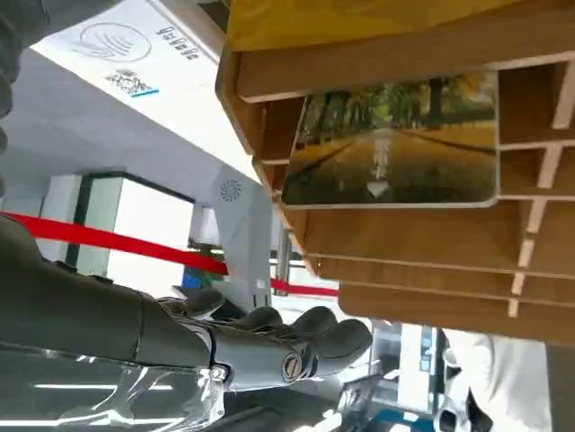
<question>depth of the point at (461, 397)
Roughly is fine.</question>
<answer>around 167 cm</answer>
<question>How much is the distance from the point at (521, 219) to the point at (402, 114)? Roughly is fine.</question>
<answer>around 9 cm</answer>
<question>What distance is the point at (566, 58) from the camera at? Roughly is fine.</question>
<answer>around 10 cm</answer>
